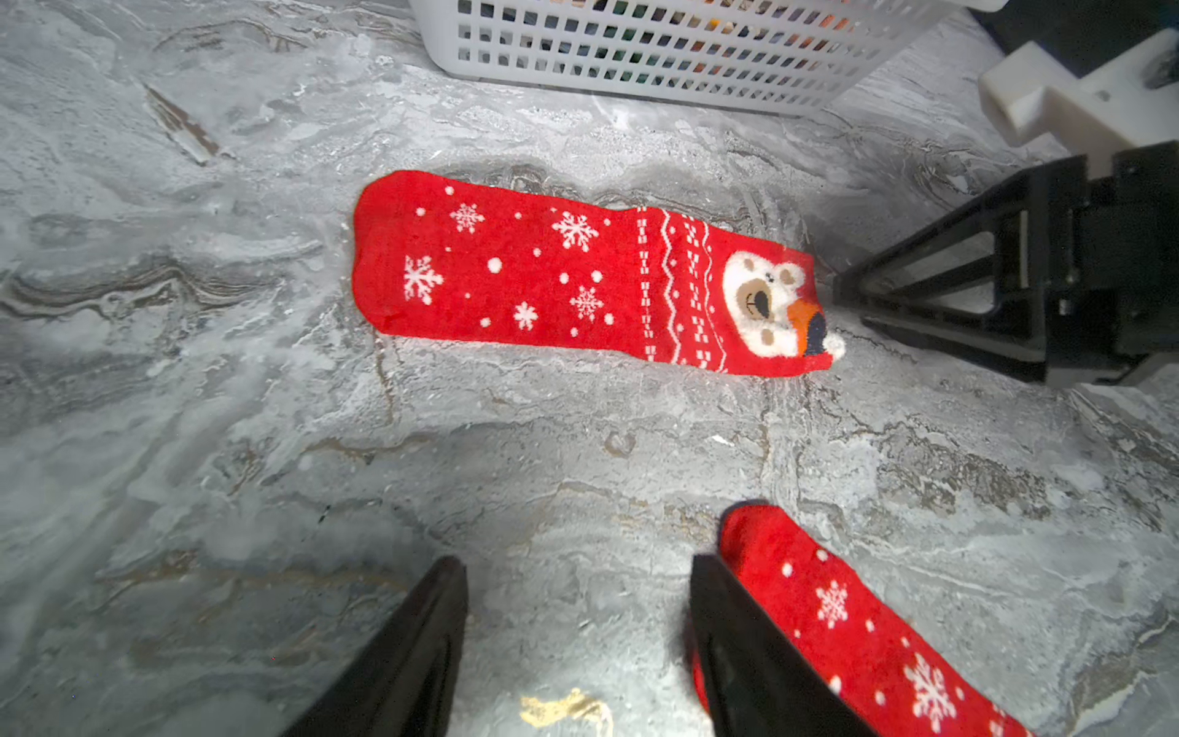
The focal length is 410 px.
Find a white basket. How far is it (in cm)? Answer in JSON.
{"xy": [747, 54], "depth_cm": 24.1}
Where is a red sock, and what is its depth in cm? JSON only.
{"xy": [489, 265], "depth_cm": 19.6}
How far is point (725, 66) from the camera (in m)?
0.245
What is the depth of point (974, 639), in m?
0.194
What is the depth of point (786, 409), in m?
0.214
